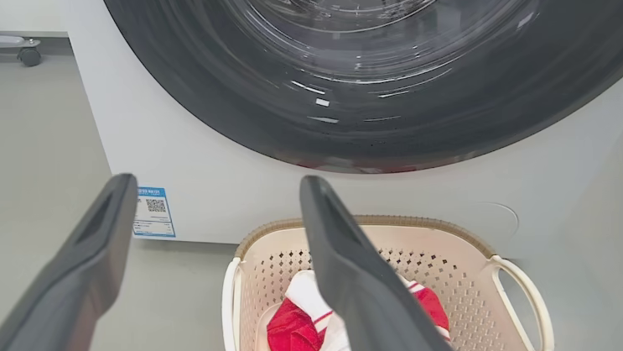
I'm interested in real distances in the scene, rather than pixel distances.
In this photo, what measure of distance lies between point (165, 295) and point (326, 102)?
1.151 ft

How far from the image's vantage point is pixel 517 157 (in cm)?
48.3

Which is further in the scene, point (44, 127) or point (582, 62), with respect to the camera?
point (44, 127)

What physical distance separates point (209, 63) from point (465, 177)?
1.037ft

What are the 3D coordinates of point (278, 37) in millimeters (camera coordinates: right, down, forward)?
(-30, -134, 390)

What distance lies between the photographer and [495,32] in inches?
14.46

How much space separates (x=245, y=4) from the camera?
361 millimetres

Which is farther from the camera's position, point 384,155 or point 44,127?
point 44,127

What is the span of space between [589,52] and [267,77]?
25.7cm

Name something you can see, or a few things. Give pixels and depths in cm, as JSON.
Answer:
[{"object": "washing machine", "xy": [194, 185], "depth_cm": 50.4}]

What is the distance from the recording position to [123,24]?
1.026ft

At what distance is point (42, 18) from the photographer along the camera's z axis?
842mm

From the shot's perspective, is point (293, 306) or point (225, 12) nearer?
point (225, 12)

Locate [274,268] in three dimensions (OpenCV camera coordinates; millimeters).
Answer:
(-44, 108, 497)

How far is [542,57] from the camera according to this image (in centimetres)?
35.9

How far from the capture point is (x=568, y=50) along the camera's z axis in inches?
13.89

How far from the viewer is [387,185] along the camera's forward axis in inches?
20.02

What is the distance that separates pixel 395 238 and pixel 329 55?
226 millimetres
